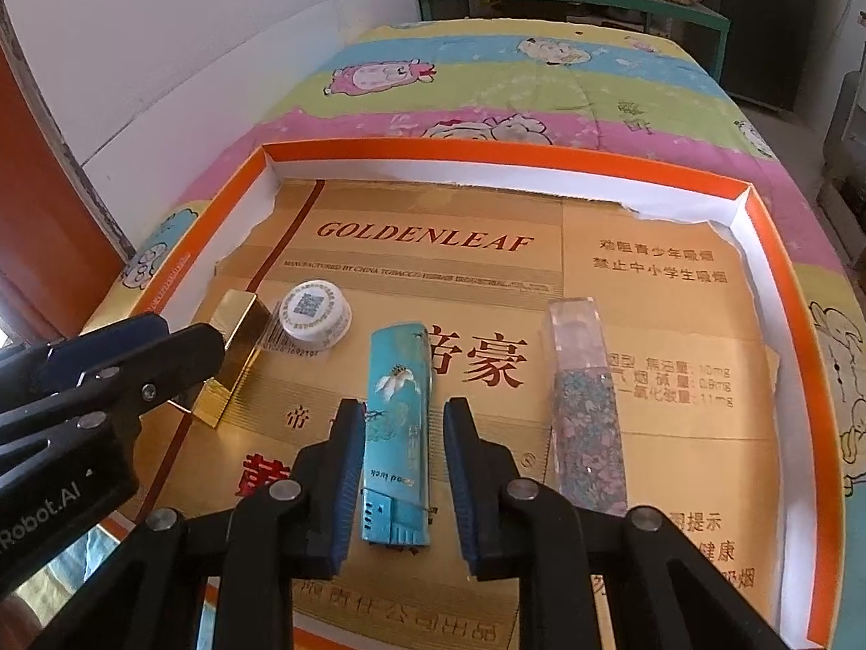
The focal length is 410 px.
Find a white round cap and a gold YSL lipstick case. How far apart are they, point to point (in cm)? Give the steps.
White round cap: pixel (314, 314), depth ≈ 16.7 cm
Gold YSL lipstick case: pixel (233, 353), depth ≈ 16.2 cm
Gap in the image plane ≈ 3.9 cm
Depth gap = 16.7 - 16.2 = 0.5 cm
Straight-line distance = √(gap in the image plane² + depth gap²) = √(3.9² + 0.5²) = 3.9 cm
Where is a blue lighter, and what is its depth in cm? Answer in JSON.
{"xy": [397, 440], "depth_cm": 13.0}
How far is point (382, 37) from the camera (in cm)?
49.9
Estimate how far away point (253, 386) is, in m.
0.17
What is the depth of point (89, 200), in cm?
21.3
